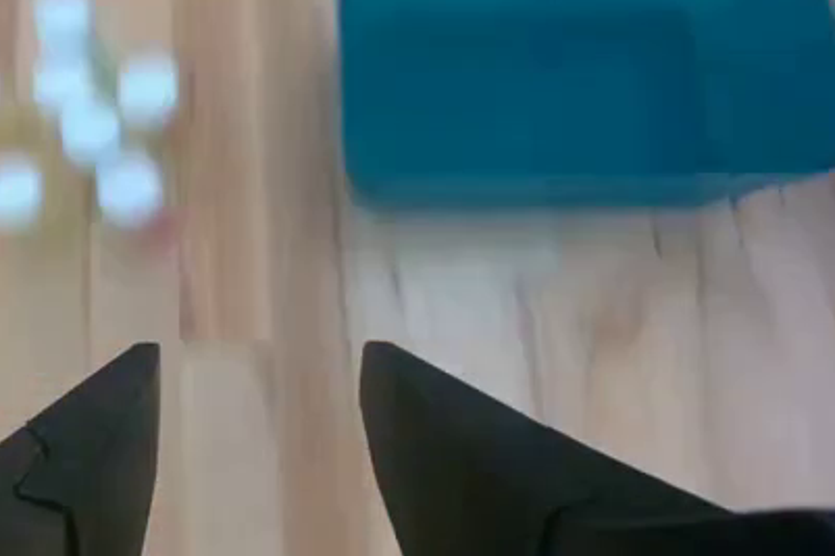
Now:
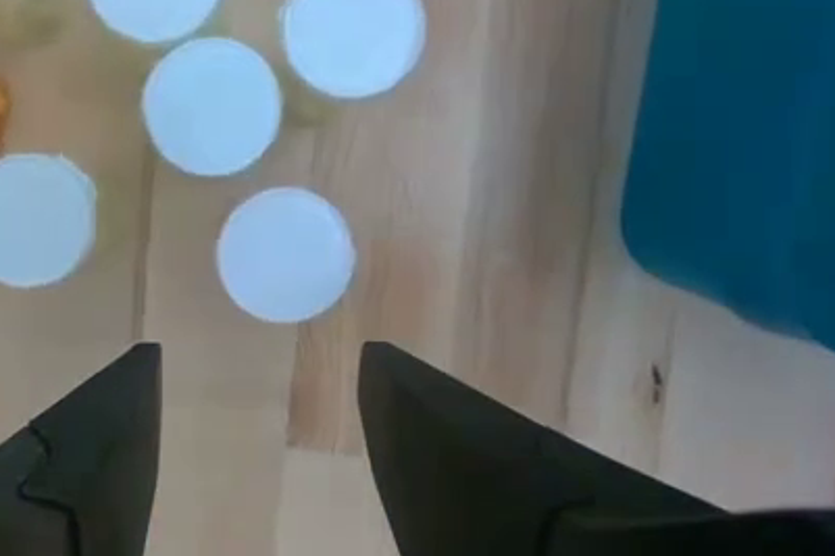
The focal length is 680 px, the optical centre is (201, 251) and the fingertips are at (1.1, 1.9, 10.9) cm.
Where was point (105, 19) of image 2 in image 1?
[44, 105]
